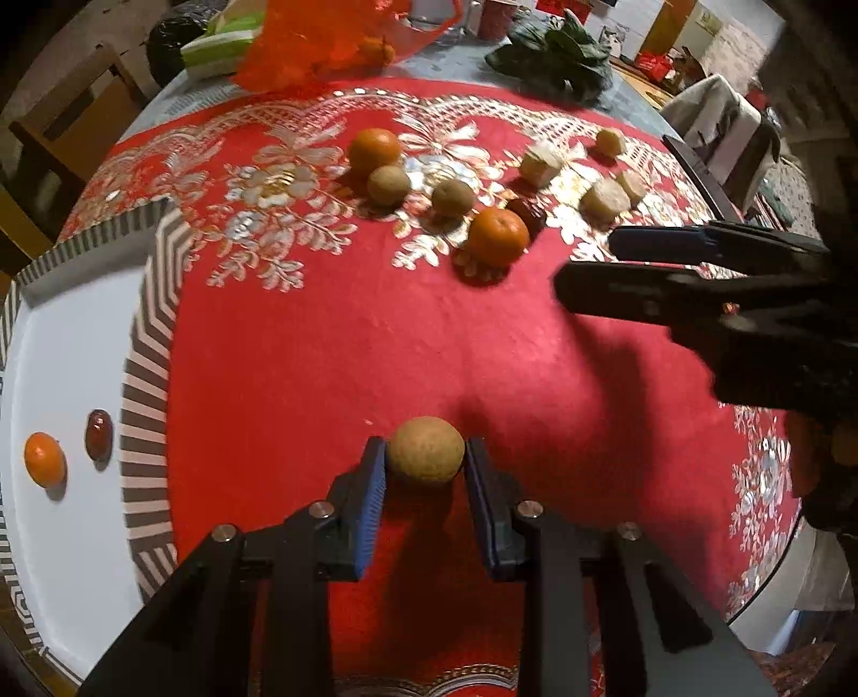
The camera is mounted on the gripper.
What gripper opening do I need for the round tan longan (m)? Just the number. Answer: 0.027
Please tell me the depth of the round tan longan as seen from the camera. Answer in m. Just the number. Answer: 0.104
